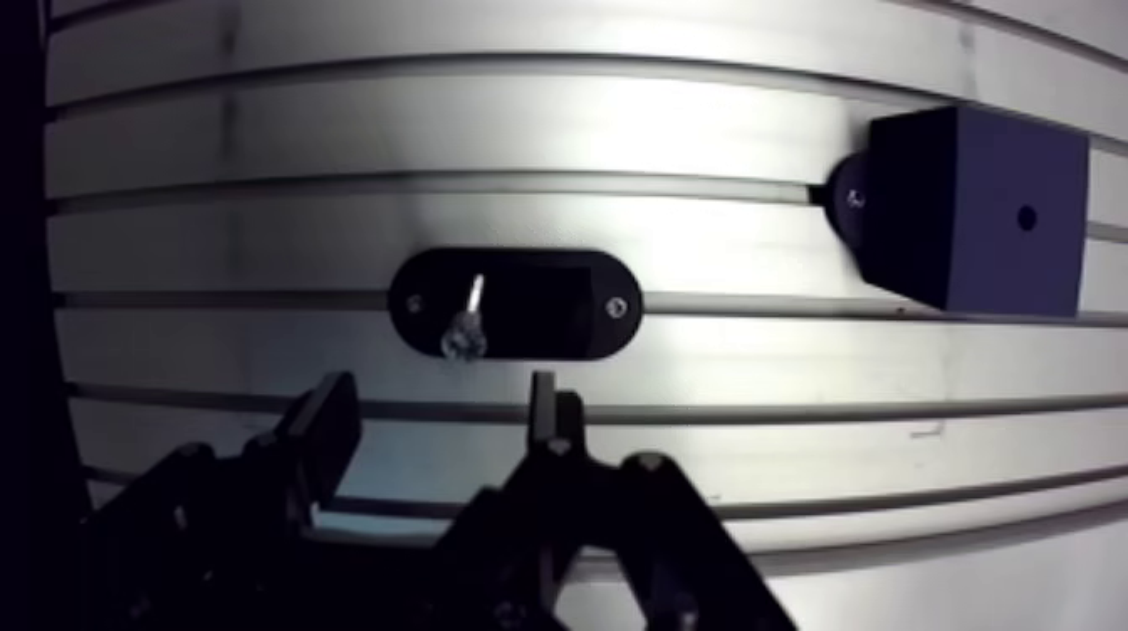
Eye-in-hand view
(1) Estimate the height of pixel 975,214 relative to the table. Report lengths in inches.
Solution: It's 2.8 inches up.
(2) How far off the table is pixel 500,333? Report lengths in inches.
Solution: Its height is 0.8 inches.
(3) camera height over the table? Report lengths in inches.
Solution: The camera is at 10.4 inches.
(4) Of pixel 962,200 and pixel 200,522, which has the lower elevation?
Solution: Pixel 962,200 is lower.
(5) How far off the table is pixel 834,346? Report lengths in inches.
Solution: Its height is 0.0 inches.
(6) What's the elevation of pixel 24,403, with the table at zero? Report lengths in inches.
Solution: It's 0.9 inches up.
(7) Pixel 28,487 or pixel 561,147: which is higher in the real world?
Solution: Pixel 28,487 is higher.
